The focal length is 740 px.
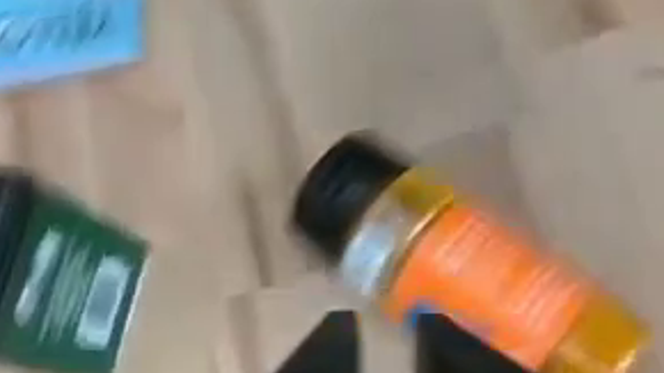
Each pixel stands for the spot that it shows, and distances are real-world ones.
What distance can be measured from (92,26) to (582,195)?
0.22 m

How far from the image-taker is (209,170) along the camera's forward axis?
0.30 meters

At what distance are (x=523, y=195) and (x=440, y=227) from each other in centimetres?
6.1

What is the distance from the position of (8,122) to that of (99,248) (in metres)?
0.11

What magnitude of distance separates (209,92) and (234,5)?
0.04 metres

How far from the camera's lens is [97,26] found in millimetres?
331

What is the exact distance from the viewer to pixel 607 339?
0.673 ft

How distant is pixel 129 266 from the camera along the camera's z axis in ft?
0.93

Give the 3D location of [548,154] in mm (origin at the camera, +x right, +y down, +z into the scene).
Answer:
(79, -11, 272)

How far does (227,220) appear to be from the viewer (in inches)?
11.52

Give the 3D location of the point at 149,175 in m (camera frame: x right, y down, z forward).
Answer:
(-0.075, -0.004, 0.307)

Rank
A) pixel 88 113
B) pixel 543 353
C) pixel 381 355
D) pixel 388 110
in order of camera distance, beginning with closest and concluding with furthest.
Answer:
pixel 543 353 < pixel 381 355 < pixel 388 110 < pixel 88 113

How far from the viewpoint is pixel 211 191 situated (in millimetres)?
298

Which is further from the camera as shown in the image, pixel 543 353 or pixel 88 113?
pixel 88 113

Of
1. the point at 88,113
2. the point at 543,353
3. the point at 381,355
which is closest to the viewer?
the point at 543,353

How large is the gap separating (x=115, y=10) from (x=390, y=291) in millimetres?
192

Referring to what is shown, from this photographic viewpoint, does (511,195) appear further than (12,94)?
No

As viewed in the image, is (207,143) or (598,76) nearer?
(598,76)

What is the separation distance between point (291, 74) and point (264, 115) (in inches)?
0.82

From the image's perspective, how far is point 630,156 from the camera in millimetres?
265

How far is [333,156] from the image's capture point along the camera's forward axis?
0.25m

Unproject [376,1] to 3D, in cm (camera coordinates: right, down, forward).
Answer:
(1.8, -7.6, 31.1)

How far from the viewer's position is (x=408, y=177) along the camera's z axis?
235 mm
